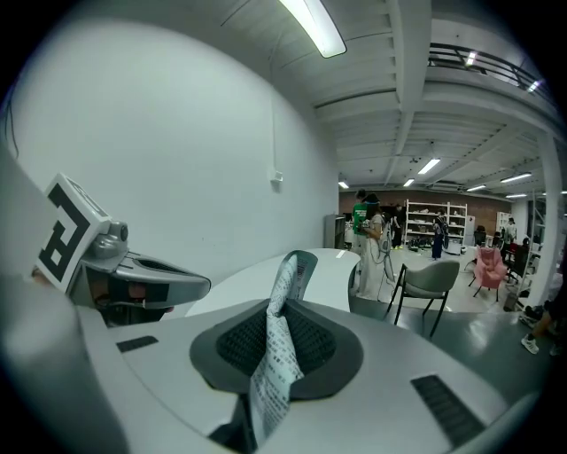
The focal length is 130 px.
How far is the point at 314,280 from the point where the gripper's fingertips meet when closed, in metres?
0.567

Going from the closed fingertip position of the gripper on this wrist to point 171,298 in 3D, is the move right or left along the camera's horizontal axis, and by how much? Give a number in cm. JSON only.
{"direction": "left", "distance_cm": 10.1}

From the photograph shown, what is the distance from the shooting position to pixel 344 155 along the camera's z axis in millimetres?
2924

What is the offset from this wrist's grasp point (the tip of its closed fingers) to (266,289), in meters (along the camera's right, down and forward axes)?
(-0.056, 0.189, 0.447)

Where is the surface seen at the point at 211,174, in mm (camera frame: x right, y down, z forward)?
(-326, -278, 559)

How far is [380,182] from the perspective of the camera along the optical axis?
4173mm

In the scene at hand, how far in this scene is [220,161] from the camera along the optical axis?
583 mm

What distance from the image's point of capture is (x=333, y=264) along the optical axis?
0.804m

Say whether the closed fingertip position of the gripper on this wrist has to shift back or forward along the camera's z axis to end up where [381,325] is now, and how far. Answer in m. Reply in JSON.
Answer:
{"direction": "back", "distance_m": 0.052}

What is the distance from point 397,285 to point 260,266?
133.5 centimetres

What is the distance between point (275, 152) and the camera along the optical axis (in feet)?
2.911

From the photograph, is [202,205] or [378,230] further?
[378,230]

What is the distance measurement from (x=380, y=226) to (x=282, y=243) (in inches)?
57.32

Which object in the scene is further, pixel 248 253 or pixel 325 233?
pixel 325 233

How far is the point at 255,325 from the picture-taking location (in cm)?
8.2

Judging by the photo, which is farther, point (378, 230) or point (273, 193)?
point (378, 230)

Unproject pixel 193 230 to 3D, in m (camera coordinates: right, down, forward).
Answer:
(-0.378, -0.014, 0.523)

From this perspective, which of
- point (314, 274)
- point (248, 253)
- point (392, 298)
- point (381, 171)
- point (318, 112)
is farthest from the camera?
point (381, 171)

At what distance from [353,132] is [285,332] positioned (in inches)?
119.15

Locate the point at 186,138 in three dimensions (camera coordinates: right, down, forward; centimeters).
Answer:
(-40.6, -40.8, 43.6)

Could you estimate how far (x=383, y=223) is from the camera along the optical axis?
158.6 cm

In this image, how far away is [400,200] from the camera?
13.406ft

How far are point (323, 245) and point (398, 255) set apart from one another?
322.2 centimetres

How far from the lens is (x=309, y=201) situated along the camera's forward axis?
4.548 feet

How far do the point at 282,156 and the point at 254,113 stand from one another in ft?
1.206

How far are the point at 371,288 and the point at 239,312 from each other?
214.1 centimetres

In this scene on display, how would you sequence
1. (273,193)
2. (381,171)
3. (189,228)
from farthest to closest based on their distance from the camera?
(381,171) → (273,193) → (189,228)
